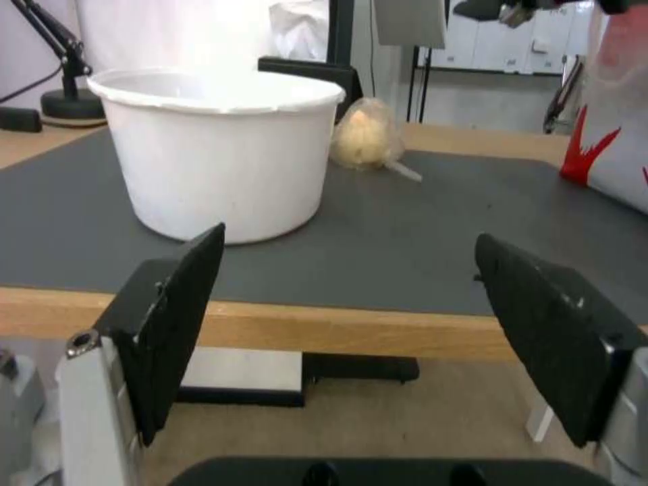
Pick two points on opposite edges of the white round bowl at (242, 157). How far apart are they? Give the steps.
Actual size ≈ 18.8 cm
Edge pixels: (118, 156), (328, 159)
Size in the image = √((328 − 118)² + (159 − 156)²) = 210 px
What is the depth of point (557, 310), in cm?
9.0
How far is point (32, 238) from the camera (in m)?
0.28
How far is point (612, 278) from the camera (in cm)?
29.7
